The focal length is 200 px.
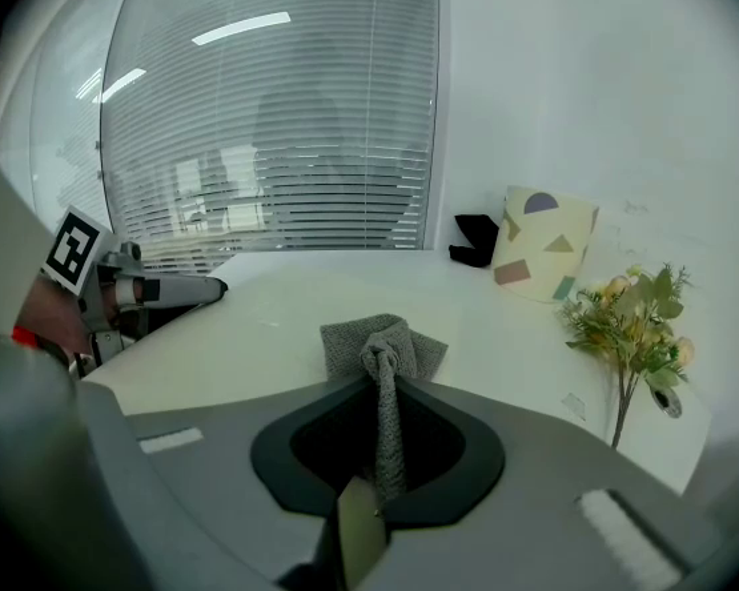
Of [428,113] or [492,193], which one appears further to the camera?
[492,193]

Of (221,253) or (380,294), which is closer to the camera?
(380,294)

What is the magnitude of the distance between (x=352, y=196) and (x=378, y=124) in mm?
185

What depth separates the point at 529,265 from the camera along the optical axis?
10.81 inches

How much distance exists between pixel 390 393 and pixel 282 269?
1.222ft

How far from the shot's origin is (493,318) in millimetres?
254

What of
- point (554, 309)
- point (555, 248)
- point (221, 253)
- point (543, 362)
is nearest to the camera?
point (543, 362)

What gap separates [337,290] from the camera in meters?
0.326

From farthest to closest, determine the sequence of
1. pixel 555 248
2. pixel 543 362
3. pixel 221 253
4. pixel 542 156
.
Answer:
pixel 221 253
pixel 542 156
pixel 555 248
pixel 543 362

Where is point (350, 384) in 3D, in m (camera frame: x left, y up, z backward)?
(0.010, -0.044, -0.097)

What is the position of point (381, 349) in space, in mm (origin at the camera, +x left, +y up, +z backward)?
(-7, -31, -114)

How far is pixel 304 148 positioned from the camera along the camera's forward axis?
1.310 feet

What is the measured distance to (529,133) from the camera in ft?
1.051

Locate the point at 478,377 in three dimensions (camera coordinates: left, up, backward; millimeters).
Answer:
(-106, -83, -176)

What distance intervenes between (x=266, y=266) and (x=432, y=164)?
43.7cm

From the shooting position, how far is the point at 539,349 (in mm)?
197

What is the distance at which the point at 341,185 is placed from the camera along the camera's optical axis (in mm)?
452

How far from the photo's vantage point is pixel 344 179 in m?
0.443

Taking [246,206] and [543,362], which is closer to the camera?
[543,362]

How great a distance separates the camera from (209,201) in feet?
1.476

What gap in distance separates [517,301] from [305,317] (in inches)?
13.20

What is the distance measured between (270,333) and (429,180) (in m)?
0.454

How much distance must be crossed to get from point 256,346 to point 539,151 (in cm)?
70.9
